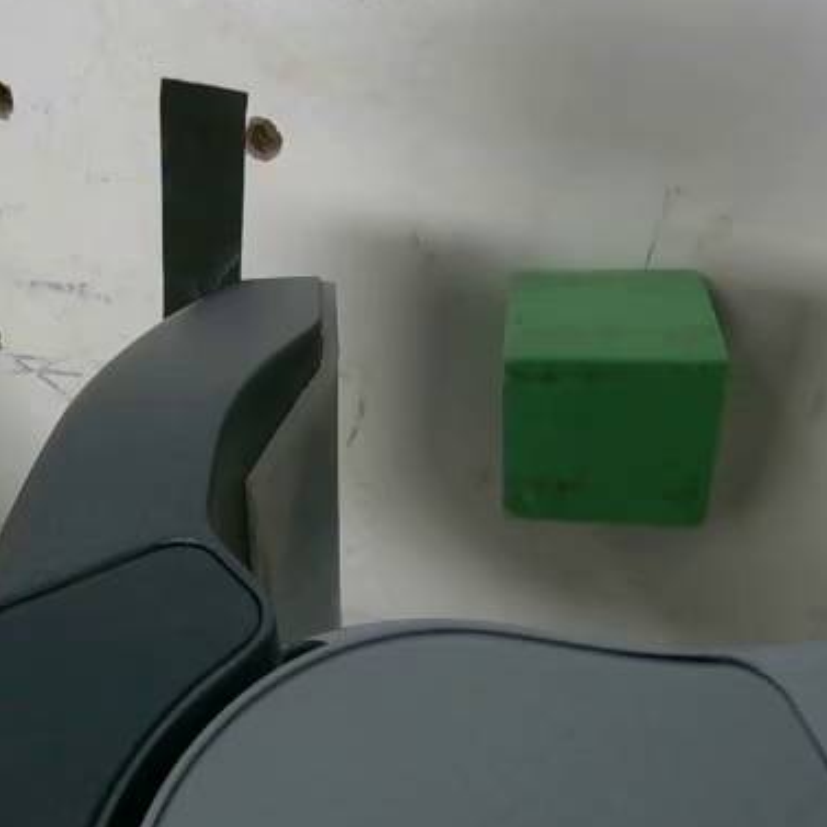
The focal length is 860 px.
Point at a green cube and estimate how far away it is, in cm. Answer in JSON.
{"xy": [615, 352], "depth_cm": 15.3}
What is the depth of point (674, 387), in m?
0.153
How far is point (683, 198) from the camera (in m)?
0.174
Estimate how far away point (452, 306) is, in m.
0.199
